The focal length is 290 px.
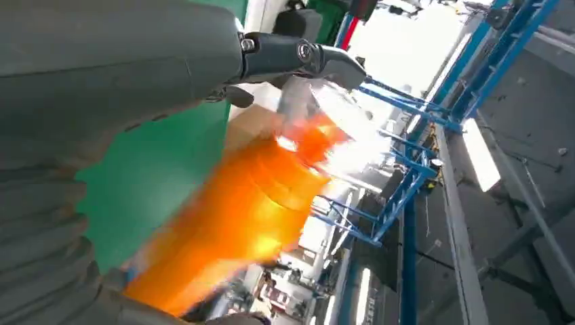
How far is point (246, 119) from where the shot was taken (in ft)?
3.398

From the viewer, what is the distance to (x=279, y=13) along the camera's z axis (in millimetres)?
980

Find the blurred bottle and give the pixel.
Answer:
(258,204)
